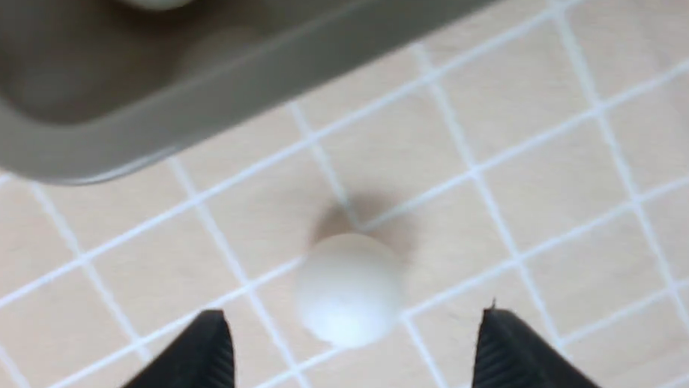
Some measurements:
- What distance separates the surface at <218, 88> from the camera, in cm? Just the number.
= 14.9
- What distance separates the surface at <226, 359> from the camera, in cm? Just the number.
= 10.5
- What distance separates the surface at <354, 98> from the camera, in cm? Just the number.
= 23.9
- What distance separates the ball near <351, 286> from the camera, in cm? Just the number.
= 21.9
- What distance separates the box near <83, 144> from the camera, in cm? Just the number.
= 15.2
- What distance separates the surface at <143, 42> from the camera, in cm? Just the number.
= 21.7
